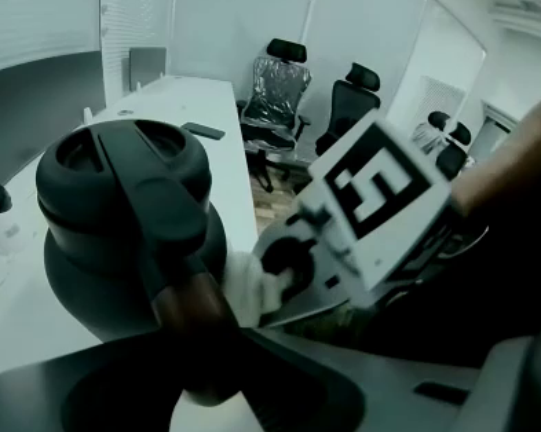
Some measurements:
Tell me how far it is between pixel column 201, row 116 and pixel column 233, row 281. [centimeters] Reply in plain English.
The direct distance between pixel column 201, row 116 and pixel column 233, row 281 works out to 84.0 cm.
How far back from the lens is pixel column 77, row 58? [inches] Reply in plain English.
Relative to the camera, pixel column 77, row 58 sits at a depth of 15.4 in.
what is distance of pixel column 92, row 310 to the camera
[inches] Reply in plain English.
Pixel column 92, row 310 has a depth from the camera of 2.7 in.
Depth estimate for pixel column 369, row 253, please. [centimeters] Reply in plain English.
From the lens, pixel column 369, row 253 is about 11.3 cm away.
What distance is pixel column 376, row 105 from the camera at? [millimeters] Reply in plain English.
Pixel column 376, row 105 appears at a camera distance of 1850 mm.
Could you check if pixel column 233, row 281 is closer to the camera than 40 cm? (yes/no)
Yes
